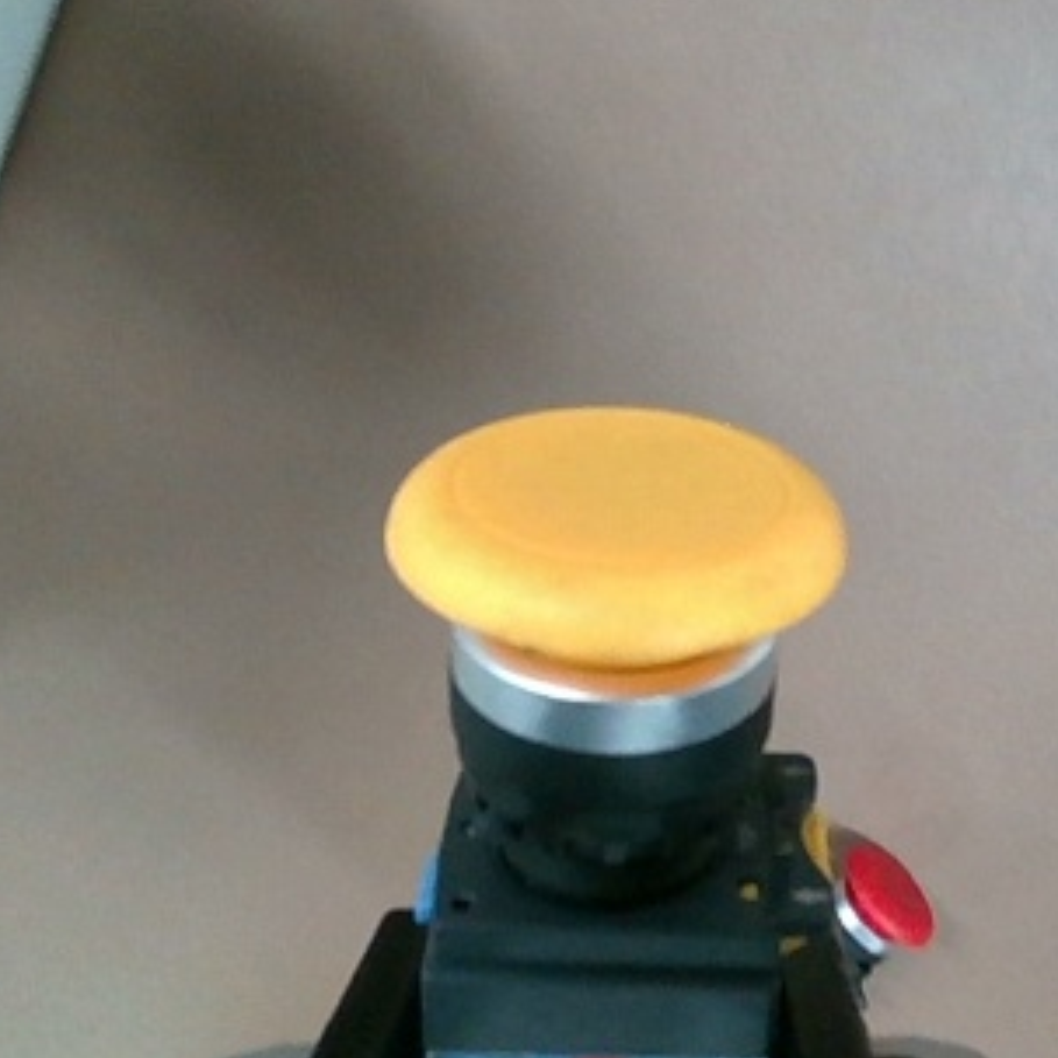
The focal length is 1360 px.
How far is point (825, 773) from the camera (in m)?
0.459
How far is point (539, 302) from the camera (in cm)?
41.7
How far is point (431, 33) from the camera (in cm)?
39.5
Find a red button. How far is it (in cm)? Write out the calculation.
Pixel: (885, 895)
Opposite edges: (849, 849), (920, 944)
Size in pixels = √((920 - 849)² + (944 - 849)²) = 119 px
Physical size ≈ 3.8 cm
Distance from the camera = focal length · physical size / size in pixels = 1360 · 3.8 / 119 = 43.4 cm
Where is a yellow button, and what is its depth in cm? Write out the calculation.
Pixel: (612, 539)
Opposite edges: (385, 539), (843, 539)
Size in pixels = 843 - 385 = 458 px
Physical size ≈ 3.9 cm
Distance from the camera = focal length · physical size / size in pixels = 1360 · 3.9 / 458 = 11.6 cm
